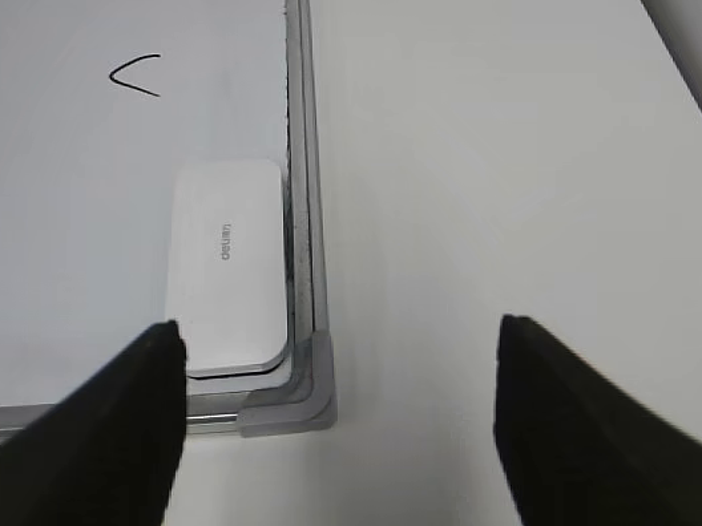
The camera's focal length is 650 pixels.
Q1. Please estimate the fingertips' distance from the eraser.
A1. about 23.5 cm

